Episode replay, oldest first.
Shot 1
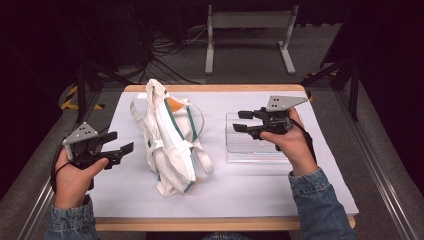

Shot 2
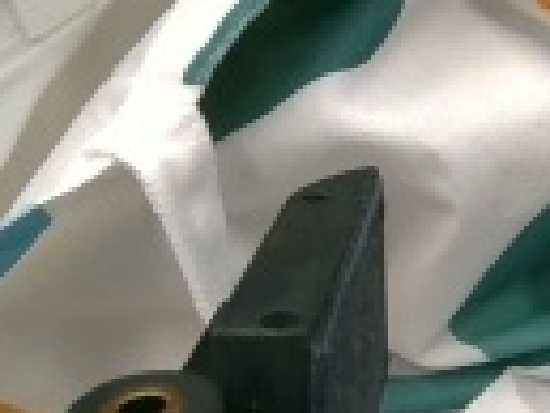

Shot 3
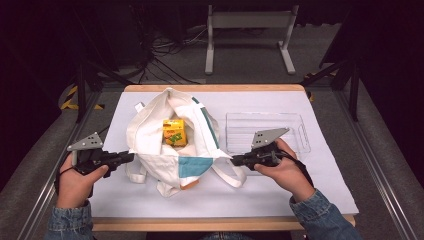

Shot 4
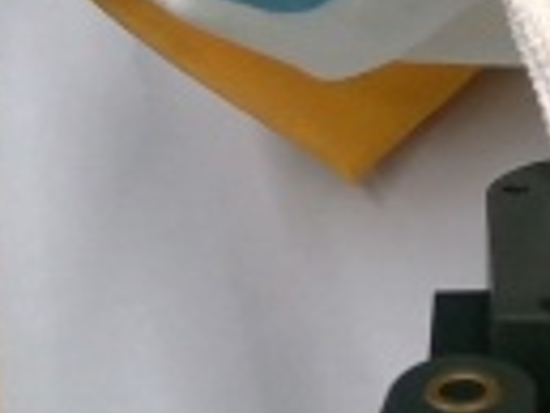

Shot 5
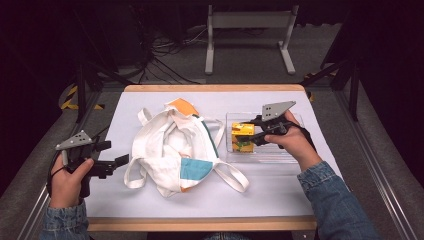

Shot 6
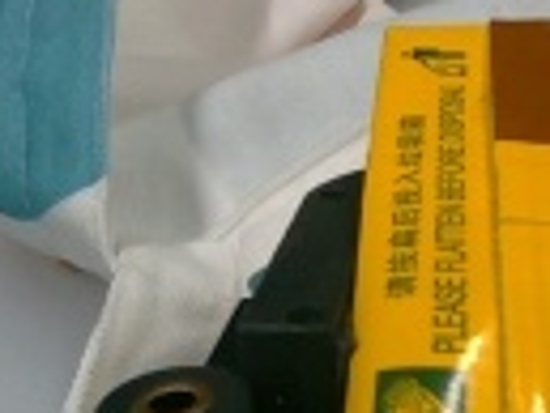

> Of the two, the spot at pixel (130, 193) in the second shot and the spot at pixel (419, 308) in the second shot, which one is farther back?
The spot at pixel (419, 308) in the second shot.
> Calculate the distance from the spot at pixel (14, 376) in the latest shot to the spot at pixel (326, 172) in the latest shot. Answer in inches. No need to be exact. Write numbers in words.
Four inches.
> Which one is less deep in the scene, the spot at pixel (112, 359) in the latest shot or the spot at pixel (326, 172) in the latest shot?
The spot at pixel (112, 359) in the latest shot.
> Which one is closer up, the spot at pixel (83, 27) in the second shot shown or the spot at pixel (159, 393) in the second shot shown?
The spot at pixel (159, 393) in the second shot shown.
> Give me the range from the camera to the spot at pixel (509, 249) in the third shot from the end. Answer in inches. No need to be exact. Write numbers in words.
Three inches.
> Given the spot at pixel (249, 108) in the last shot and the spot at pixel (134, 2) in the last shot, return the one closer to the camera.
The spot at pixel (249, 108) in the last shot.
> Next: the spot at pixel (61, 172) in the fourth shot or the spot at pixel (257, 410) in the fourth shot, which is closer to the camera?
The spot at pixel (257, 410) in the fourth shot.
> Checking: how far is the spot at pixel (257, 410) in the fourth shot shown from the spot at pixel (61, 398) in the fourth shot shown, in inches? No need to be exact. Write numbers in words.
Two inches.
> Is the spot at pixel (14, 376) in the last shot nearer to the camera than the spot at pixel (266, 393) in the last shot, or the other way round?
The spot at pixel (266, 393) in the last shot.
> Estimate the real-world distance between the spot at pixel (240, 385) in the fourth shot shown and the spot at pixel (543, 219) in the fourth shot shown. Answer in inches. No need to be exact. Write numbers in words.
Six inches.
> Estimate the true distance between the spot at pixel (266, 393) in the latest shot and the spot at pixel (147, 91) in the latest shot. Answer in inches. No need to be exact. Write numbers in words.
Seven inches.
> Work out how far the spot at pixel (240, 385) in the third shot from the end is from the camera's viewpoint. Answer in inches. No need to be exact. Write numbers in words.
Nine inches.
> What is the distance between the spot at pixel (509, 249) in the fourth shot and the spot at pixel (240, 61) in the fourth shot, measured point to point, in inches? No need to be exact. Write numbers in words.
Five inches.
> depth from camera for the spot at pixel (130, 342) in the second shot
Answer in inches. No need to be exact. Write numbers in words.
Eleven inches.
